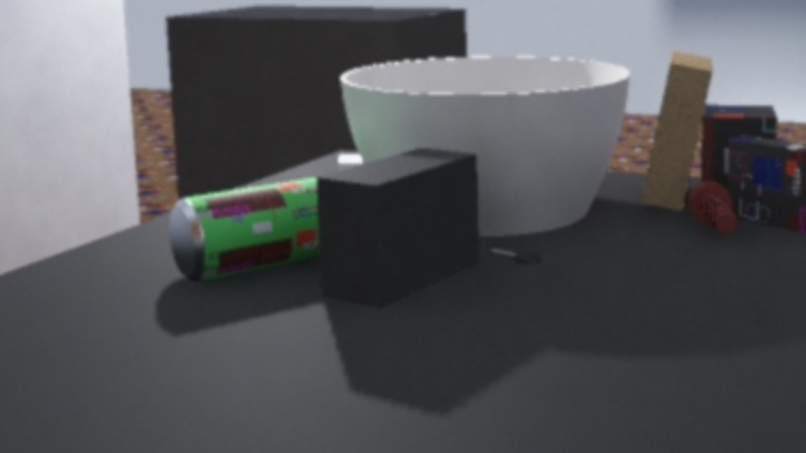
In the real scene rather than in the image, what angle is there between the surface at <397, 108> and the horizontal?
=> 84 degrees.
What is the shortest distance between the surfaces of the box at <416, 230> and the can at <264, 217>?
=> 2 cm.
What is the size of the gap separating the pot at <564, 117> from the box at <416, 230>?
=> 2 cm.
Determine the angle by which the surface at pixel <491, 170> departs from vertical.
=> 18 degrees.
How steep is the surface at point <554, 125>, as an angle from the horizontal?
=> 80 degrees.
